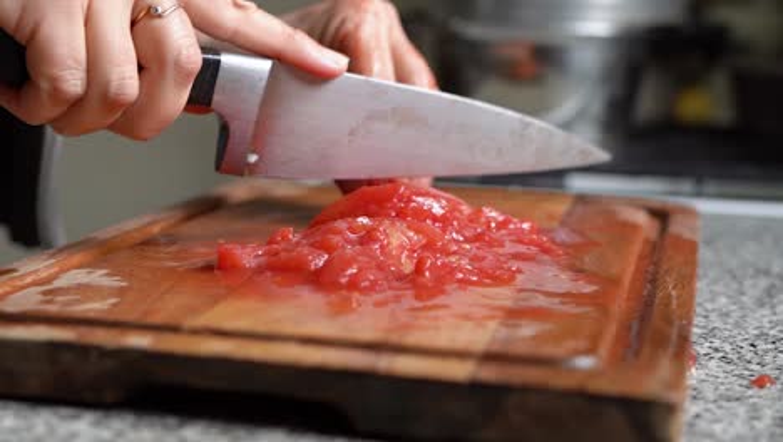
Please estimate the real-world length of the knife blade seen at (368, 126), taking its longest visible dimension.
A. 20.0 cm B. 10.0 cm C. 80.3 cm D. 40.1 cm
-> A
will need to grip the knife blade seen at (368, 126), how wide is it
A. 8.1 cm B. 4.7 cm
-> B
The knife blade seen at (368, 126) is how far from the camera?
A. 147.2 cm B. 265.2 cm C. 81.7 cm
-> C
